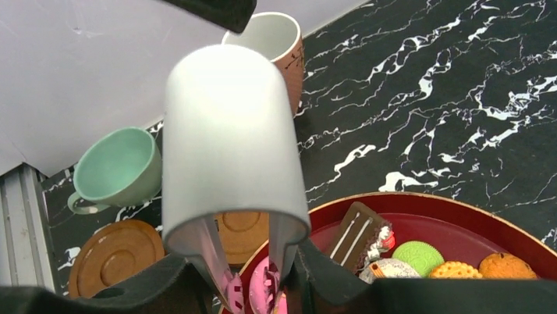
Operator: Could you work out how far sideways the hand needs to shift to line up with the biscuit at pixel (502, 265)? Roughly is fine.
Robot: Seen from the wrist camera, the biscuit at pixel (502, 265) is offset from the fingertips by 20 centimeters right.
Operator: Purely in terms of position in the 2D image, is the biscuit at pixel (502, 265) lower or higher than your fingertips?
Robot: The biscuit at pixel (502, 265) is lower in the 2D image.
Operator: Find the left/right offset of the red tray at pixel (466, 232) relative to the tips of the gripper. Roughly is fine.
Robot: In the left-right direction, the red tray at pixel (466, 232) is displaced from the claw by 18 centimeters right.
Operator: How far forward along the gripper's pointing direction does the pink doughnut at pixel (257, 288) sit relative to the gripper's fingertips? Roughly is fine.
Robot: Looking down the gripper's axis, the fingertips are behind the pink doughnut at pixel (257, 288) by 4 centimeters.
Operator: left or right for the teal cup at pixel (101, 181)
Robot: Horizontally, the teal cup at pixel (101, 181) is offset from the gripper to the left.
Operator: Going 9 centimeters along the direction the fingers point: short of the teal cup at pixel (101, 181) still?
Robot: yes
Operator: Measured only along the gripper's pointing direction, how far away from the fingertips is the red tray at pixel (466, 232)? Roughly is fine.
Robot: The along-axis distance from the fingertips to the red tray at pixel (466, 232) works out to 8 centimeters.
